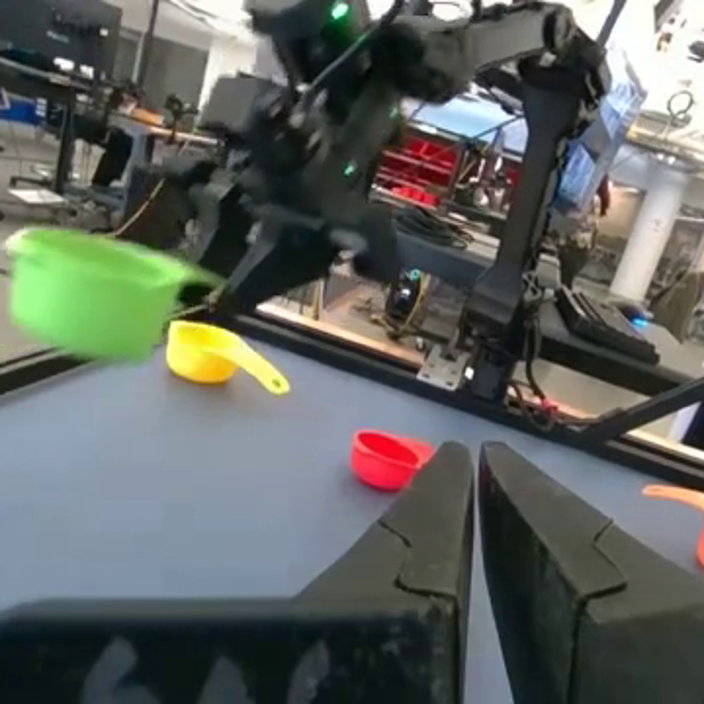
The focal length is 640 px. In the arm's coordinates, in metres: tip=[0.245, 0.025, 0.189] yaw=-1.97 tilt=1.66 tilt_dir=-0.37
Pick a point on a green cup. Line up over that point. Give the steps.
Green cup: pixel (96, 284)
Going straight down, the gripper lands: below the picture
Gap right in the picture ≈ -0.154 m
Gap up in the picture ≈ 0.188 m
Picture right, in the arm's axes = (cos(yaw), sin(yaw)) = (cos(-1.97), sin(-1.97)) = (-0.389, -0.921)
Picture up, in the arm's axes = (-sin(yaw), cos(yaw)) = (0.921, -0.389)
Move = gap right · picture right + gap up · picture up = -0.154 · (-0.389, -0.921) + 0.188 · (0.921, -0.389) = (0.233, 0.069) m
Target = tip + move = (0.245, 0.025) + (0.233, 0.069) = (0.478, 0.094) m
Length of the move = √(0.233² + 0.069²) = 0.243 m
Lined up to begin with (within 0.02 m)? 0.243 ≥ 0.02, so no
